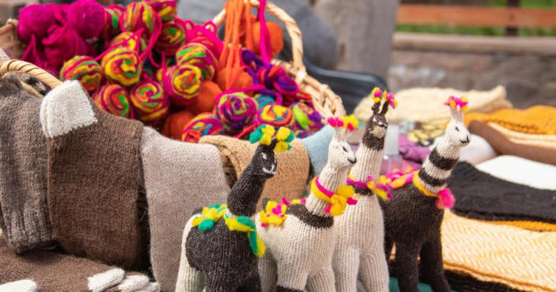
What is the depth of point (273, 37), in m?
1.206
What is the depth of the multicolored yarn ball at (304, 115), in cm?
100.9
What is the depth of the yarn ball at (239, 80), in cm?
106.2
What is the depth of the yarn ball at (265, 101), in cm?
104.2
